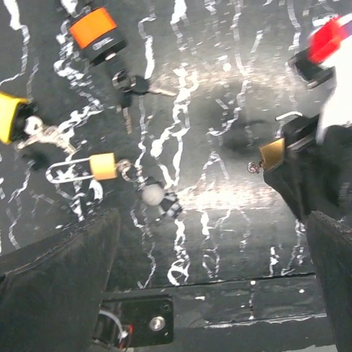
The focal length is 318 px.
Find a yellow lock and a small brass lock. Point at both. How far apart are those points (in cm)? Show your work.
Yellow lock: pixel (1, 116), depth ~ 32.7 cm
Small brass lock: pixel (94, 167), depth ~ 36.8 cm
Offset in the image plane ~ 9.7 cm
Depth offset = 36.8 - 32.7 = 4.1 cm
Straight-line distance = sqrt(offset in the image plane**2 + depth offset**2) = sqrt(9.7**2 + 4.1**2) = 10.5 cm
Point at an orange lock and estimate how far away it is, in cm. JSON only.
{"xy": [98, 33], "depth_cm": 33.5}
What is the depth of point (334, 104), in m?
0.202
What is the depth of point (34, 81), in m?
0.352
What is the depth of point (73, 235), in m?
0.106
